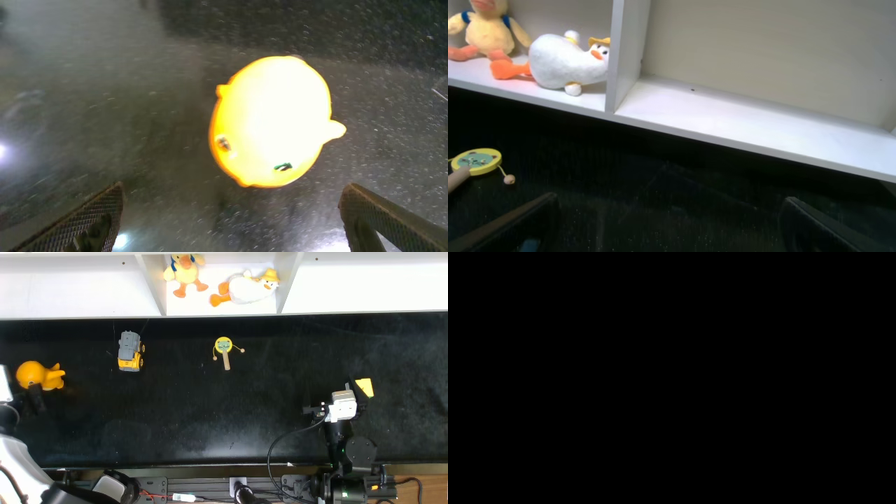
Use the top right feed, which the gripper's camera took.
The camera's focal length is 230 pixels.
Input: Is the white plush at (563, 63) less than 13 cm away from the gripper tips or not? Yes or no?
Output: no
